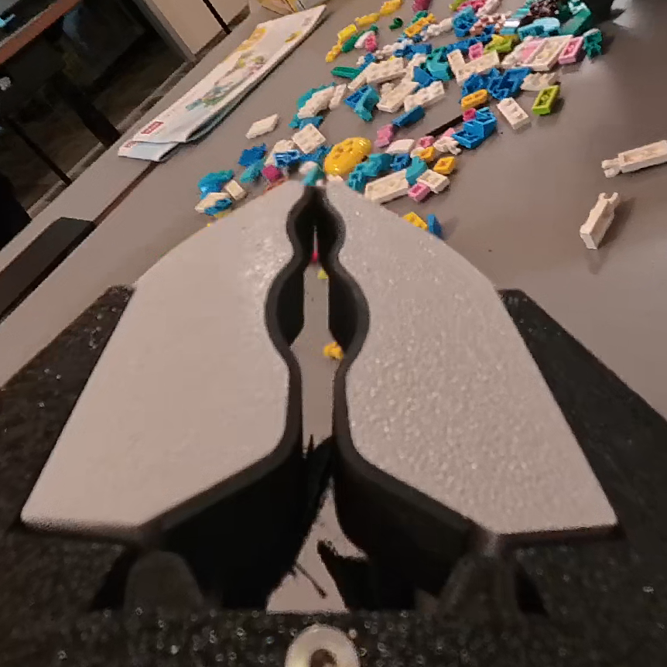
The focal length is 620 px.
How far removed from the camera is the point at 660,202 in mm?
207

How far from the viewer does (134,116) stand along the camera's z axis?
3.922 meters

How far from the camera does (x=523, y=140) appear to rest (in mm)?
269

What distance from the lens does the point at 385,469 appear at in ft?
0.239

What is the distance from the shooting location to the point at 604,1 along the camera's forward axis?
27.4 centimetres

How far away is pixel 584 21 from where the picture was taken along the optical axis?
296 millimetres

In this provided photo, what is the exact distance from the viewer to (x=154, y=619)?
0.056m

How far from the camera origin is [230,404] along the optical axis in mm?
79

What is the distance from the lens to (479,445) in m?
0.076
